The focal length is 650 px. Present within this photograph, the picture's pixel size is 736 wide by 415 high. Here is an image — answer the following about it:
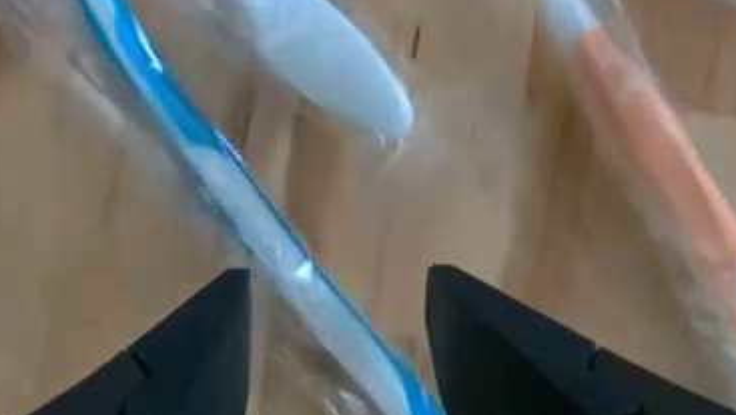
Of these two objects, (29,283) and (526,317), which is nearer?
(526,317)

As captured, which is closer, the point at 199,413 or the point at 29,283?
the point at 199,413

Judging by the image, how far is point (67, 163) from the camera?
11.9cm

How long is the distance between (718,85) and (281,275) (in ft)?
0.298

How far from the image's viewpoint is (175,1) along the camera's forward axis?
12.0 centimetres

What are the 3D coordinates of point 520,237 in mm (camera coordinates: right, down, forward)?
(28, 6, 128)

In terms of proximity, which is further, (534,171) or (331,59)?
(534,171)

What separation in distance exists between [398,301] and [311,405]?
2.6cm

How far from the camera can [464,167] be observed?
12.7cm

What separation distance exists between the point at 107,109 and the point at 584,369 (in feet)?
0.308

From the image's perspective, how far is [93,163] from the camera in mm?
120

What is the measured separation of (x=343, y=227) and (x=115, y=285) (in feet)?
0.149

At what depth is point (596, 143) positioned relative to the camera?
0.129 meters

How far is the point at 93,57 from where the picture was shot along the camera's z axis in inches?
4.69

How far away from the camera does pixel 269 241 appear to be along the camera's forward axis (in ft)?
0.399

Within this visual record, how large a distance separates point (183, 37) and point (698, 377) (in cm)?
11.8

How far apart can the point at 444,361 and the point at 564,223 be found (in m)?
0.045

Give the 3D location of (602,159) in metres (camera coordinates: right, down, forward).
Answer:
(0.044, -0.009, 0.130)

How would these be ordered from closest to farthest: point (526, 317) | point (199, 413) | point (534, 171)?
point (199, 413) < point (526, 317) < point (534, 171)

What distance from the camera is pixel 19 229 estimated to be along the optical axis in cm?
11.9

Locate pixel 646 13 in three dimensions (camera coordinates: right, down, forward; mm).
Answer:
(53, -37, 130)

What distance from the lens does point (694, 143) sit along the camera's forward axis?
13.1 centimetres

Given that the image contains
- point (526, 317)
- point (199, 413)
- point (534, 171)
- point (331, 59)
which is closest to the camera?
point (199, 413)
